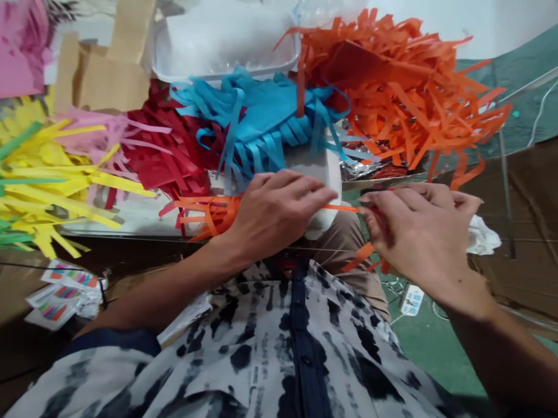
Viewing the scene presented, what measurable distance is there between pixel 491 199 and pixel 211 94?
0.871 meters

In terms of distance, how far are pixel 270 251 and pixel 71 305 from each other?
1.081 m

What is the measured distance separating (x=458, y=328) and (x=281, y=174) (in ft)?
0.970

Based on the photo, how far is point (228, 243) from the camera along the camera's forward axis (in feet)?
0.717

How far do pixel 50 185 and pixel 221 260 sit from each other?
0.297m

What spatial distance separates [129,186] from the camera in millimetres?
283

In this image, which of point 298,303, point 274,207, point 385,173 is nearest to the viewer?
point 274,207

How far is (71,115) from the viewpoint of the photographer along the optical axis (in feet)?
0.932

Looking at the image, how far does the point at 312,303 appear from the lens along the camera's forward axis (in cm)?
39.6

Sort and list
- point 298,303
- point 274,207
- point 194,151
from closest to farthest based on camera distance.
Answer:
point 274,207, point 194,151, point 298,303

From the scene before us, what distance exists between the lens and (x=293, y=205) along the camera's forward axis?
0.199 meters

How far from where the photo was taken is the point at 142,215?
0.947 ft

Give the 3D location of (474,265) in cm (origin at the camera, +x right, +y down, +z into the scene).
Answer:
(50.6, 19.4, 54.8)

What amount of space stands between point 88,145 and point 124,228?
0.168 m

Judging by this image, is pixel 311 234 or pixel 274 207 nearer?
pixel 274 207

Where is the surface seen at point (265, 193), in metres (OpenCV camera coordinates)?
(-0.015, -0.022, 0.214)

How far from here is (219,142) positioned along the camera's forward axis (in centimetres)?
25.5

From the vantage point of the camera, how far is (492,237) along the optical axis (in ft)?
0.813

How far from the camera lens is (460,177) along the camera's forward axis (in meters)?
0.281

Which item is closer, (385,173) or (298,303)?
(298,303)

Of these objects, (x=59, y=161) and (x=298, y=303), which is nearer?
(x=59, y=161)

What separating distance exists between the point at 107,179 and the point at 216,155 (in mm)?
176

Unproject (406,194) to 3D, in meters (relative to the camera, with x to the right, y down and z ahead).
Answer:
(0.138, -0.021, 0.225)
